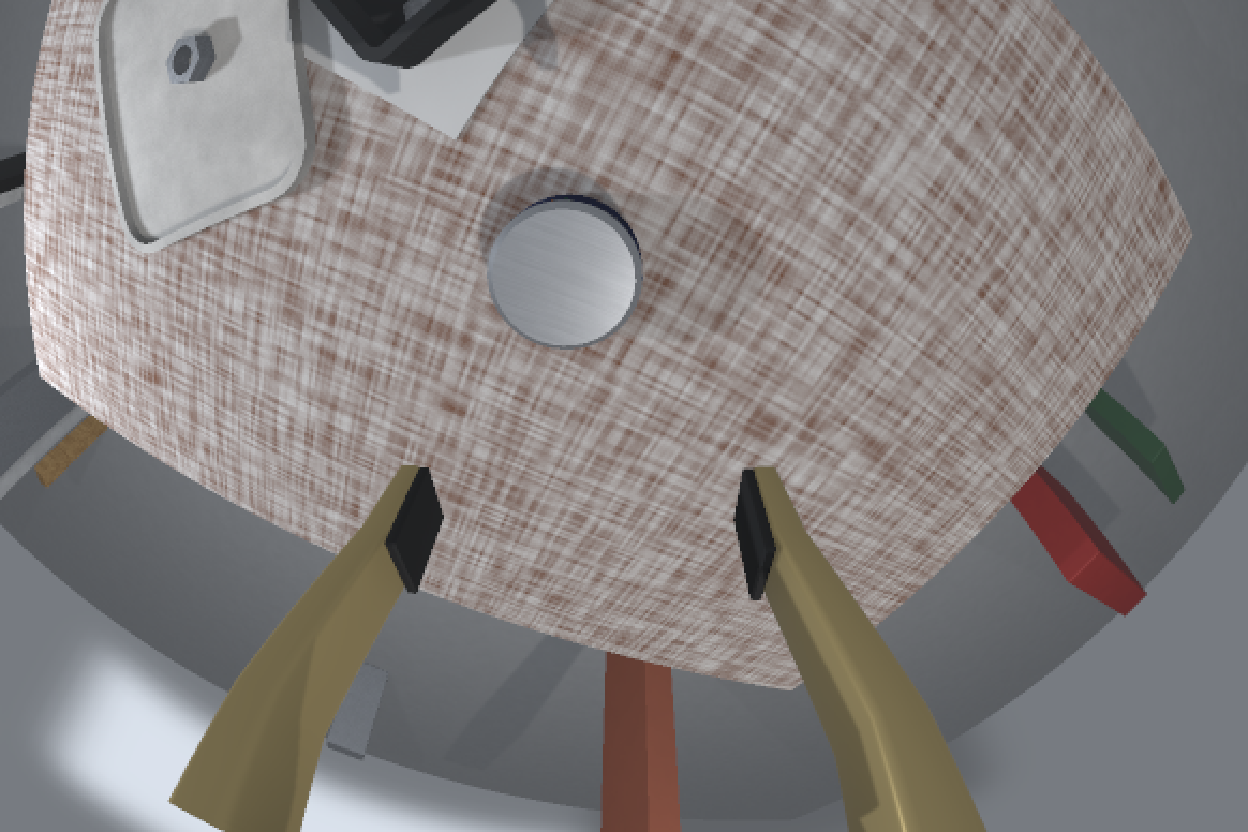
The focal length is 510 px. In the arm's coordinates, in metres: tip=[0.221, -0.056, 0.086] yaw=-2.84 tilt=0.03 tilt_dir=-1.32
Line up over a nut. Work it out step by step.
Nut: pixel (200, 61)
Where the gripper would land: (609, 273)
Gap right in the image ≈ -0.261 m
Gap up in the image ≈ 0.170 m
Image right, in the arm's axes = (cos(yaw), sin(yaw)) = (cos(-2.84), sin(-2.84)) = (-0.955, -0.297)
Image up, in the arm's axes = (-sin(yaw), cos(yaw)) = (0.297, -0.955)
Move = gap right × image right + gap up × image up = -0.261 × (-0.955, -0.297) + 0.170 × (0.297, -0.955) = (0.300, -0.085) m
Target = tip + move = (0.221, -0.056) + (0.300, -0.085) = (0.521, -0.141) m
Distance to move = √(0.300² + (-0.085)²) = 0.312 m
Lined up before the move (within 0.02 m)? 0.312 ≥ 0.02, so no
